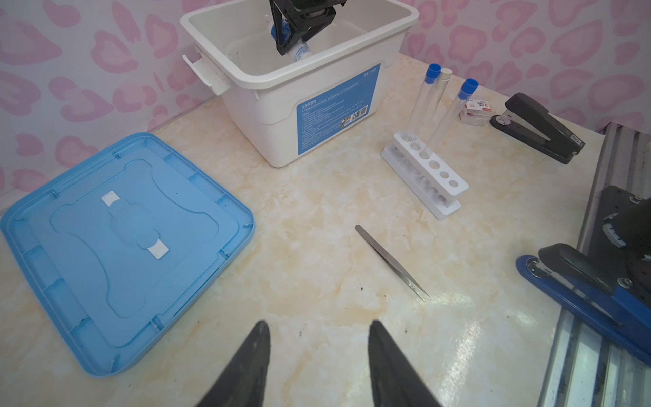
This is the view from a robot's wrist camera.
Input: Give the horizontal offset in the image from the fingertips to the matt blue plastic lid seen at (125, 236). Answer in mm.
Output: left: 282 millimeters
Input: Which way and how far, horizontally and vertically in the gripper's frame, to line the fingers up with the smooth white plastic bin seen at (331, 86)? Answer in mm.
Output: right: 27 millimeters, up: 80 millimeters
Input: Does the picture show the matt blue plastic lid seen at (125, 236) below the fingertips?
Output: no
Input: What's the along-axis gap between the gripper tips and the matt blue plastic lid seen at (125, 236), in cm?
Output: roughly 22.5 centimeters
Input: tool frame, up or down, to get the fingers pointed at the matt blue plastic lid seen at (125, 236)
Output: down
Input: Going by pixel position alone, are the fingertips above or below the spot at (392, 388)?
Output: above
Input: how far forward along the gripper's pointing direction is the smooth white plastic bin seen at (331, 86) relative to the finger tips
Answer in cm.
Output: roughly 32.4 centimeters
